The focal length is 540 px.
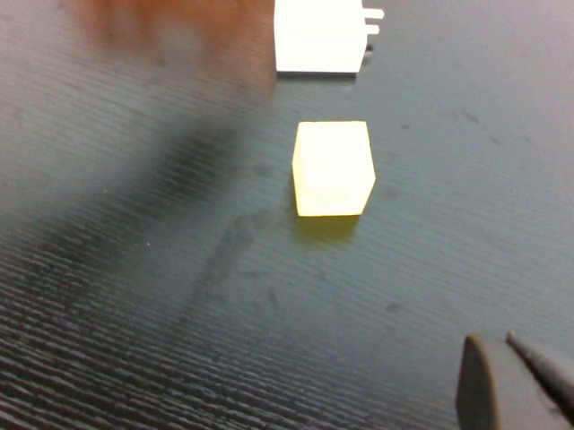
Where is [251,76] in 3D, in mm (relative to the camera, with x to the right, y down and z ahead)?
(-21, -96, 347)

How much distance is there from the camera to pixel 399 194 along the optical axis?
12.42 inches

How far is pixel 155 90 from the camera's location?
33.3 cm

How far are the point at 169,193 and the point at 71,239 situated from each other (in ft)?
0.181

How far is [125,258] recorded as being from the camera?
277 mm

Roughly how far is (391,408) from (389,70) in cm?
21.8

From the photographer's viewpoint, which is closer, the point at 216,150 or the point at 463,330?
the point at 463,330

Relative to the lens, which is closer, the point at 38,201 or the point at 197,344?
the point at 197,344

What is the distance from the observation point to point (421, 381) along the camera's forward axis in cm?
26.4

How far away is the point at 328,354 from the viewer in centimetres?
26.5

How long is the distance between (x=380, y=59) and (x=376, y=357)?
204 mm

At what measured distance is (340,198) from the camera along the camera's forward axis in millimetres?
287

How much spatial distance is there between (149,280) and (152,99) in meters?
0.119

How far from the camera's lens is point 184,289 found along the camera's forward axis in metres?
0.273

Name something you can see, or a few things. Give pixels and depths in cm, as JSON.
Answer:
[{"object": "yellow cube", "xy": [332, 169], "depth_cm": 27.4}, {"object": "white charger", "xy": [318, 37], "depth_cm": 34.0}]

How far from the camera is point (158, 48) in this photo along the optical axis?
0.350 metres

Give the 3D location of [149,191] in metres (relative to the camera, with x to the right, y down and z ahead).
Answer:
(-0.074, -0.019, 0.298)

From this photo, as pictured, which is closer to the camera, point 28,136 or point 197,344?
point 197,344
